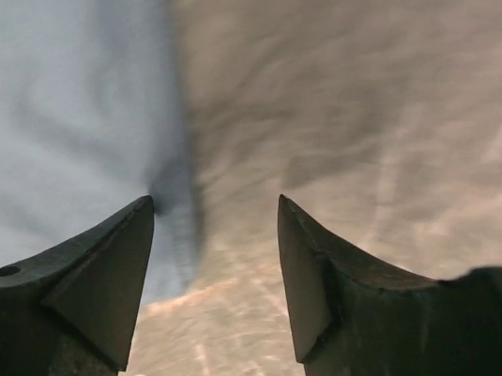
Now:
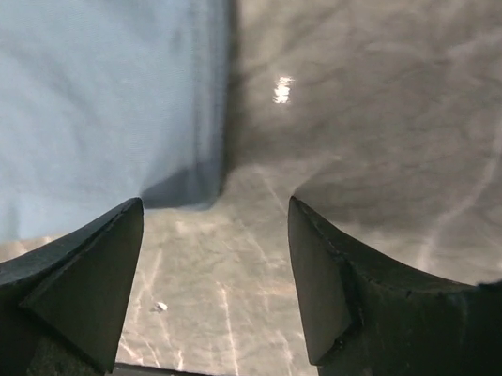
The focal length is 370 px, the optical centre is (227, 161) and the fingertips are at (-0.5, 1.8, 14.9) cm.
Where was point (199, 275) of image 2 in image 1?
[175, 340]
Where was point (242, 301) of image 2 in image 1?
[217, 348]
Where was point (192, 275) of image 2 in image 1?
[168, 342]
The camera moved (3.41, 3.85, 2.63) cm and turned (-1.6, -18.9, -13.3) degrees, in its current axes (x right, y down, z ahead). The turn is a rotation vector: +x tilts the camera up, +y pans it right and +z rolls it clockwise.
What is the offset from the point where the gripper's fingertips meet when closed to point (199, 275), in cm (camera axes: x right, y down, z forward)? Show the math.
Same point in image 1: (175, 340)
Lens distortion: small
With the camera's turn undone = (175, 340) rotated by (1.6, 18.9, 13.3) degrees = (259, 324)
Shift in x = 259 − 199 = 60 px
Pixels from centre = 259 − 227 = 32 px
Depth = (focal length × move right − pixels from centre × move ahead) / shift = (370 × 3.41 − 32 × 2.63) / 60 = (1261.7 − 84.16) / 60 = 1177.54 / 60 = 19.6 cm
Right of the camera = (x − centre x) × depth / focal length = (199 − 227) × 19.6 / 370 = -1.5 cm
Down from the camera = (y − centre y) × depth / focal length = (275 − 161) × 19.6 / 370 = 6.0 cm
From the fingertips = (right, down, depth) − fingertips = (-1.5, 6.0, 19.6) − (-0.5, 1.8, 14.9) = (-1.0, 4.2, 4.7) cm
Between the fingers? no
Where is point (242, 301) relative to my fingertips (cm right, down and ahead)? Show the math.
Same point in image 1: (217, 348)
Lens distortion: small
With the camera's turn undone = (217, 348) rotated by (1.6, 18.9, 13.3) degrees = (297, 347)
Shift in x = 297 − 242 = 55 px
Pixels from centre = 297 − 227 = 70 px
Depth = (focal length × move right − pixels from centre × move ahead) / shift = (370 × 3.41 − 70 × 2.63) / 55 = (1261.7 − 184.1) / 55 = 1077.6 / 55 = 19.6 cm
Right of the camera = (x − centre x) × depth / focal length = (242 − 227) × 19.6 / 370 = 0.8 cm
Down from the camera = (y − centre y) × depth / focal length = (301 − 161) × 19.6 / 370 = 7.4 cm
From the fingertips = (right, down, depth) − fingertips = (0.8, 7.4, 19.6) − (-0.5, 1.8, 14.9) = (1.3, 5.6, 4.7) cm
Between the fingers? no
